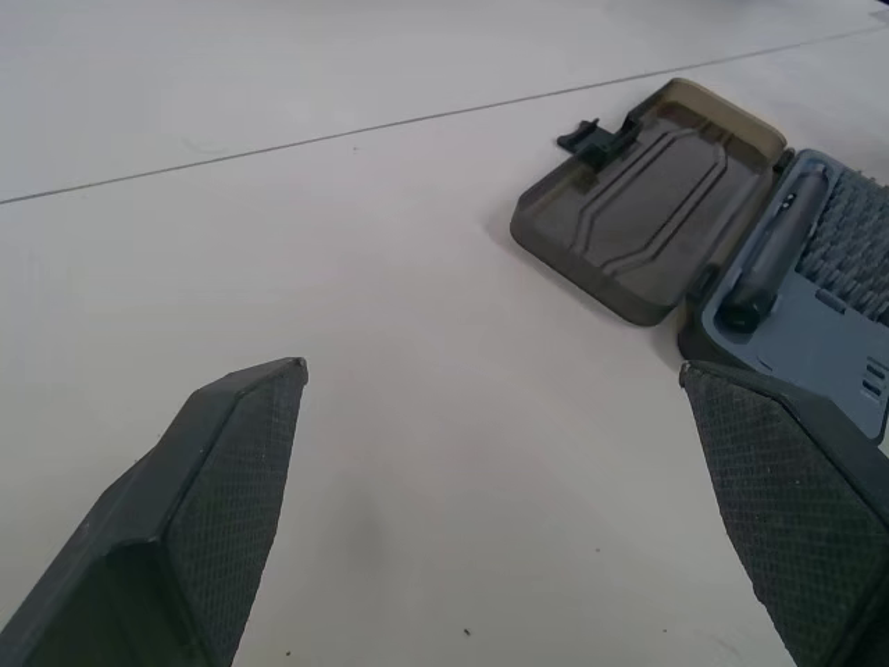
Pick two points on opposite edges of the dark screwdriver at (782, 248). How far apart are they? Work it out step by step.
Real span ≈ 1.7 cm
Edges: (761, 237), (795, 256)
Apparent span = √((795 − 761)² + (256 − 237)²) = 39 px
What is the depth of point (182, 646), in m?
0.060
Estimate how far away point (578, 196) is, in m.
0.261
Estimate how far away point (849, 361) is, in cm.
22.6
